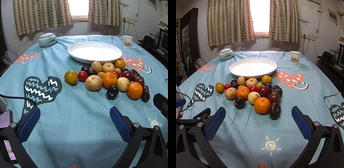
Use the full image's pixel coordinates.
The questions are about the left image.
Question: How broad is the yellow-green fruit located at x=71, y=77?
Answer: 3.8 cm.

Question: The empty white oval plate located at x=94, y=52 vs the yellow-green fruit located at x=71, y=77, which is nearer the lens?
Answer: The yellow-green fruit.

Question: depth from camera for the lidded ceramic jar located at x=47, y=40
Answer: 51.9 cm.

